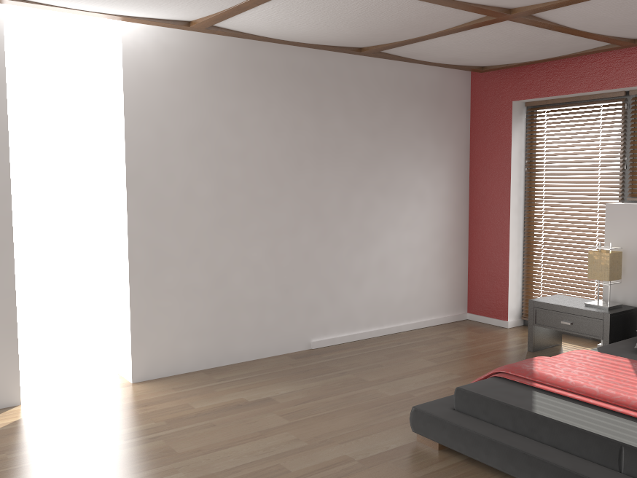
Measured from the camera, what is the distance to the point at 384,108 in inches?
221

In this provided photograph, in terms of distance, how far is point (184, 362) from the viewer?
4699 mm

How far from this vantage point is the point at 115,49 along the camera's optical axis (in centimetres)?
438

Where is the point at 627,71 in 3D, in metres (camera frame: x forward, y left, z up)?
(4.95, -2.40, 1.30)

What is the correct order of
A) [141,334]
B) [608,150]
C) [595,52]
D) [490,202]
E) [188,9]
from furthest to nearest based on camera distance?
[490,202]
[608,150]
[595,52]
[141,334]
[188,9]

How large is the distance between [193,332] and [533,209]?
3277 millimetres

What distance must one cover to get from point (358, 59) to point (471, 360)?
2627 mm

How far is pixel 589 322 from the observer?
4758mm

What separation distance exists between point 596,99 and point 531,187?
3.23 ft

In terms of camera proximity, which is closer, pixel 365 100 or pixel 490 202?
pixel 365 100

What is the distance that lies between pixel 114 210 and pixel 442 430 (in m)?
2.72

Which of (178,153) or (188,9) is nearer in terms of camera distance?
(188,9)

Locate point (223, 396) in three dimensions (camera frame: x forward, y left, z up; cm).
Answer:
(420, 61, -102)

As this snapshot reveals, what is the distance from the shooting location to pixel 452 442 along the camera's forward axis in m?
3.20

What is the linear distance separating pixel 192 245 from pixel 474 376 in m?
2.22

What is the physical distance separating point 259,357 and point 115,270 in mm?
1277

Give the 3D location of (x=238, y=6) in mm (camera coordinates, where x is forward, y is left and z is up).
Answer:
(3618, 446, 1302)

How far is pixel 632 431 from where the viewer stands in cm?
276

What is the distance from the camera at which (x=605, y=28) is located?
4.07 metres

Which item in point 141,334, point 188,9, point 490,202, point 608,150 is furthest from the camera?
point 490,202

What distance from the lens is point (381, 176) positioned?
5.66 m

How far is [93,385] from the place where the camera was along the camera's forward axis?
14.6 ft

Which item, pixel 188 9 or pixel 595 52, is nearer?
pixel 188 9
